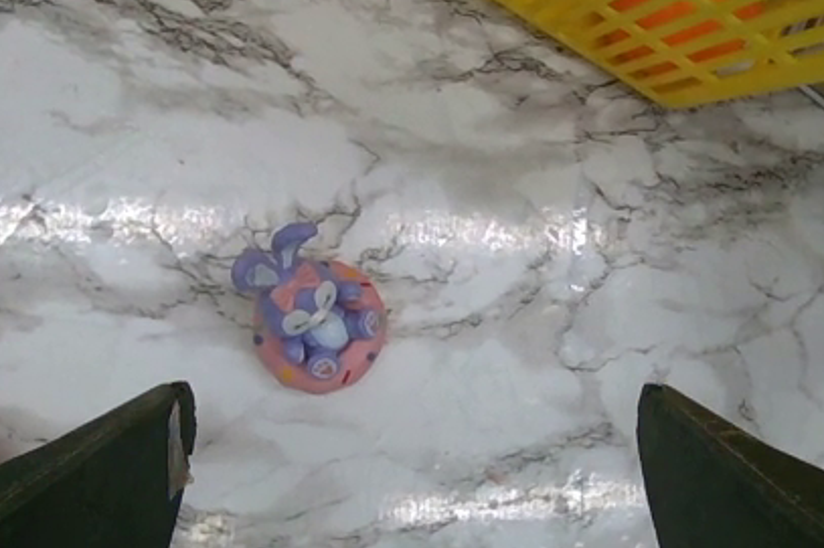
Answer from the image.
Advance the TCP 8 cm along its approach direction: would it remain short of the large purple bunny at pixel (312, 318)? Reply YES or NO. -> YES
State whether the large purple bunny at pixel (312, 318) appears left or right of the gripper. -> left
